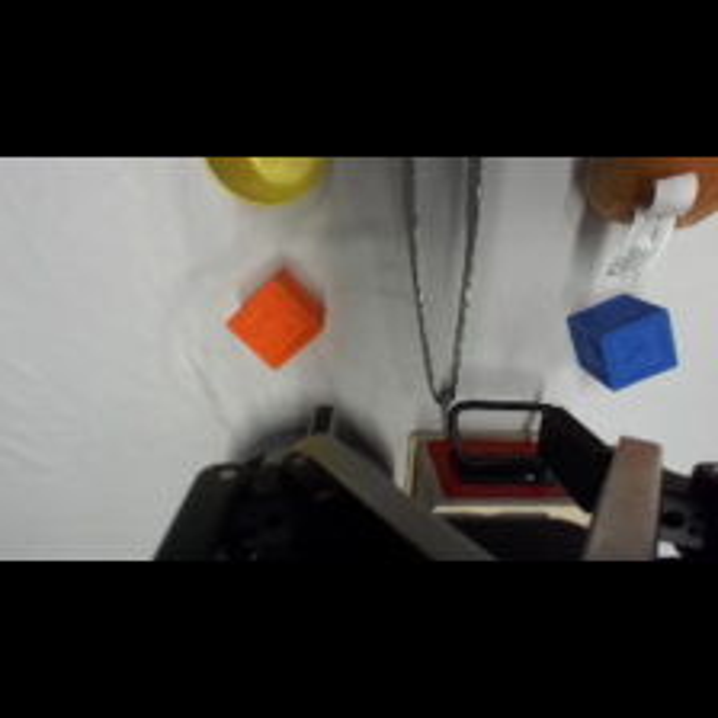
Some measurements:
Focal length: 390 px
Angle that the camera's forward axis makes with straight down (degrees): 21
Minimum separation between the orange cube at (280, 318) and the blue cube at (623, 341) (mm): 226
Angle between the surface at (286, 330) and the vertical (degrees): 87
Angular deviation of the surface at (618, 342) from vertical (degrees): 88
